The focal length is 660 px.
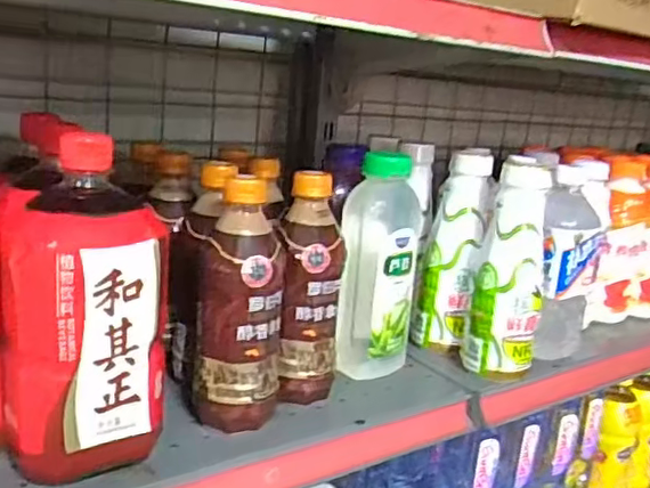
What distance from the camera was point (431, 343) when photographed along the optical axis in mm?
664

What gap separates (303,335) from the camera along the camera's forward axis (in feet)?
1.704

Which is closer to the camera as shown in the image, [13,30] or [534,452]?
[13,30]

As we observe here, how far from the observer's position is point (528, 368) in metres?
0.618

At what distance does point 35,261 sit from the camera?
37.8 cm

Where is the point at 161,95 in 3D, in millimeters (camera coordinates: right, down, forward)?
(-163, -148, 662)

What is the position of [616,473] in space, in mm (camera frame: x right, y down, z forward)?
(380, 299, 866)

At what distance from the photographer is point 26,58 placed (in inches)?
22.54

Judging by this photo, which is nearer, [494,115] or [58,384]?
[58,384]

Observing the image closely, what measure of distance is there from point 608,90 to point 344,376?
2.270 feet

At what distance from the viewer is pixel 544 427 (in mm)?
739

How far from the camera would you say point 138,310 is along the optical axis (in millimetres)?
414

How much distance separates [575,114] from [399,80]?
376 mm

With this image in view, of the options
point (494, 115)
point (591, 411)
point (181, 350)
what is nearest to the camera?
point (181, 350)

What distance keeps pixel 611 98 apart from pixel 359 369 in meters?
0.705

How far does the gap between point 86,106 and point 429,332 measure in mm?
391

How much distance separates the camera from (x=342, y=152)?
2.000 ft

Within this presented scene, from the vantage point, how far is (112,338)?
0.407 meters

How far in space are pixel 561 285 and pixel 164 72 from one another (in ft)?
1.462

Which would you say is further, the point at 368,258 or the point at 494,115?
the point at 494,115

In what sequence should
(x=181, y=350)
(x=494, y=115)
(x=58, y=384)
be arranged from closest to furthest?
1. (x=58, y=384)
2. (x=181, y=350)
3. (x=494, y=115)

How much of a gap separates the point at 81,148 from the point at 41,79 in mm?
228

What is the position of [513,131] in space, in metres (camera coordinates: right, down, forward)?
(0.274, -0.163, 0.965)
